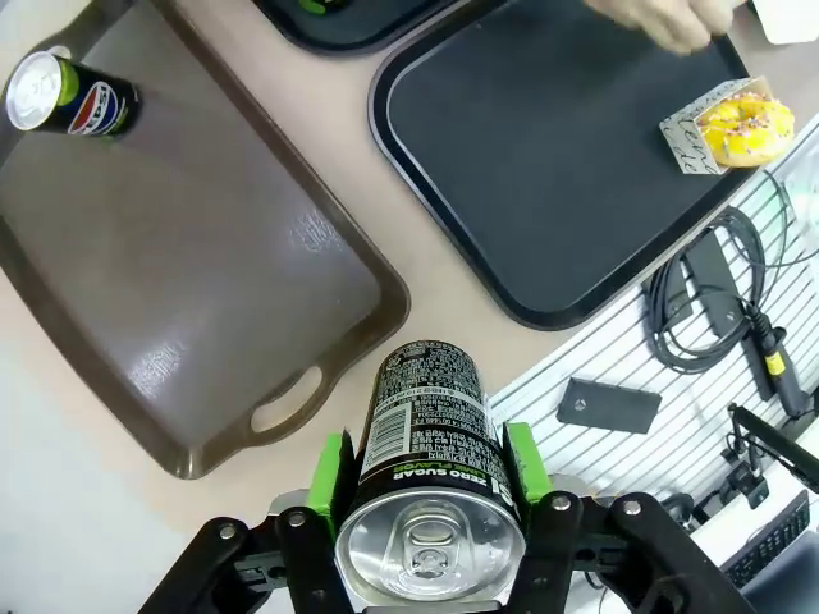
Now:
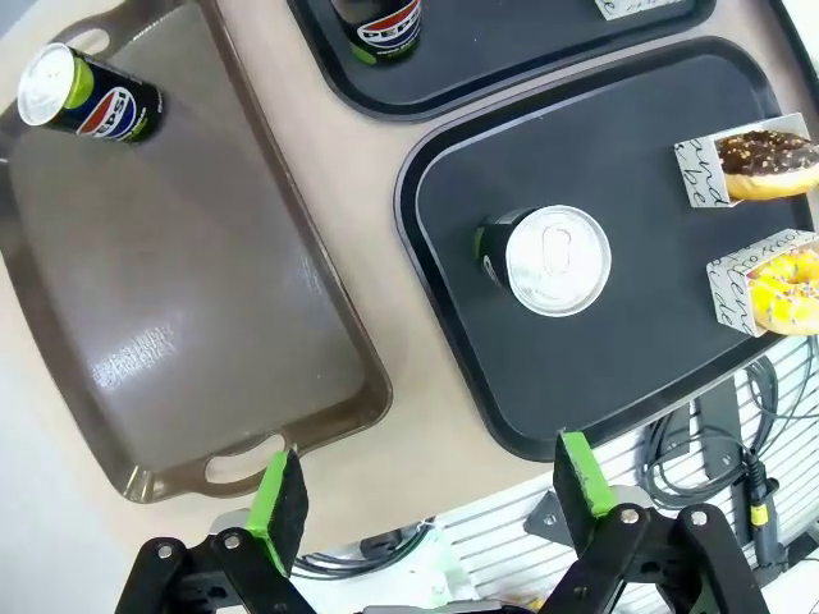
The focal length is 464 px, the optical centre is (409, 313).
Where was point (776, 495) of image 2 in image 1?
[786, 344]
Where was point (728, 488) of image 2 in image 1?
[739, 343]
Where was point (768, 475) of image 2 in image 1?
[773, 324]
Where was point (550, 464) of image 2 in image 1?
[568, 334]
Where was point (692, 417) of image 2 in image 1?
[687, 280]
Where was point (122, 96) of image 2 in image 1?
[103, 89]
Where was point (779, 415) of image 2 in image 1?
[769, 265]
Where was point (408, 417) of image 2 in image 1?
[428, 318]
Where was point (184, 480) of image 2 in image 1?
[232, 440]
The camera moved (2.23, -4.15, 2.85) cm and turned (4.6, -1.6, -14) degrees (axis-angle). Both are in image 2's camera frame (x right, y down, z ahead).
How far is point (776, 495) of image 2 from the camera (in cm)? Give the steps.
Match in image 1: (786, 344)
Lens distortion: too large to triangulate
Depth ~ 54.8 cm
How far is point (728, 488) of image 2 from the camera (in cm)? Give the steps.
Match in image 1: (739, 343)
Lens distortion: too large to triangulate
Depth ~ 54.6 cm
